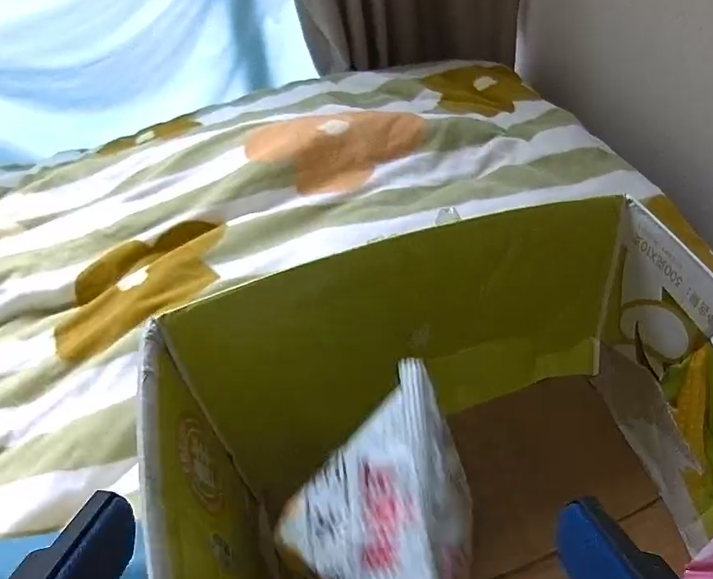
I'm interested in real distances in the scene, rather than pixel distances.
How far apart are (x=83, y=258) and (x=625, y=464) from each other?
2.485 feet

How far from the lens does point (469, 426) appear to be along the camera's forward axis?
0.282 metres

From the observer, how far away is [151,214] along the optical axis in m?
0.746

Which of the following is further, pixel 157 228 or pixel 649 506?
pixel 157 228

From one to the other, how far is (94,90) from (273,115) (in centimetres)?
56.9

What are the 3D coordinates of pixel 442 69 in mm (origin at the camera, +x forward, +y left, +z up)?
(1084, -196, 515)

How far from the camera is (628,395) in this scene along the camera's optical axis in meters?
0.259

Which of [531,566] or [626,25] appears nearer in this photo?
[531,566]

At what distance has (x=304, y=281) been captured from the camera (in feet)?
0.730

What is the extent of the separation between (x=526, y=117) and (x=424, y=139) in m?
0.222

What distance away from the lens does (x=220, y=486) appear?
0.209 meters

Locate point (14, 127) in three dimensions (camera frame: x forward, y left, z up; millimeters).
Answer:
(1080, 900, 468)

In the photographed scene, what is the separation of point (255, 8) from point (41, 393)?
3.426 feet

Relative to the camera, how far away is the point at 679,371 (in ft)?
0.714

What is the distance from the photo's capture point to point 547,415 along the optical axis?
0.280 meters

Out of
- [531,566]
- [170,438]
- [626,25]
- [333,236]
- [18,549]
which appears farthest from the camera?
[626,25]

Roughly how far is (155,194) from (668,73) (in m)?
0.904

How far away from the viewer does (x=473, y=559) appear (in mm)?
228

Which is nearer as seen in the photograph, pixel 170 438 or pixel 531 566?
pixel 170 438

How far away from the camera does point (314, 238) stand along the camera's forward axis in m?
0.686

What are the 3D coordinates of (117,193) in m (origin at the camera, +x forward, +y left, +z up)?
(0.804, 0.412, 0.177)

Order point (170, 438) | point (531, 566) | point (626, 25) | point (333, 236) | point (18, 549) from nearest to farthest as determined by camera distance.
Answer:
point (170, 438)
point (531, 566)
point (18, 549)
point (333, 236)
point (626, 25)

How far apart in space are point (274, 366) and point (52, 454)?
0.420 meters
